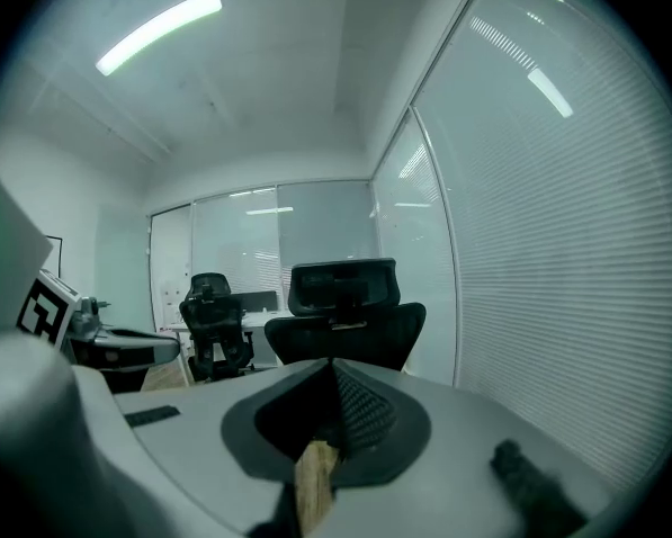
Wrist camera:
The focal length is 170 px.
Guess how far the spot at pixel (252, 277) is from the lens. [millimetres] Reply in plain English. The distance between the lens and the spot at pixel (252, 277) is 1975 mm.
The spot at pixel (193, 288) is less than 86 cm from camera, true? nope
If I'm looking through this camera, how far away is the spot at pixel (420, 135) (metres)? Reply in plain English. The spot at pixel (420, 135) is at a depth of 1.045 m.
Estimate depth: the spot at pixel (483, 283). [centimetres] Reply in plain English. The range from the camera to the spot at pixel (483, 283) is 73.0 cm.
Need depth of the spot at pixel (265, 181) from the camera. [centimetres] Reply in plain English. The z-distance from the camera to the spot at pixel (265, 181) is 206.9 cm.
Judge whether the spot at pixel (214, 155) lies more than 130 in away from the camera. nope
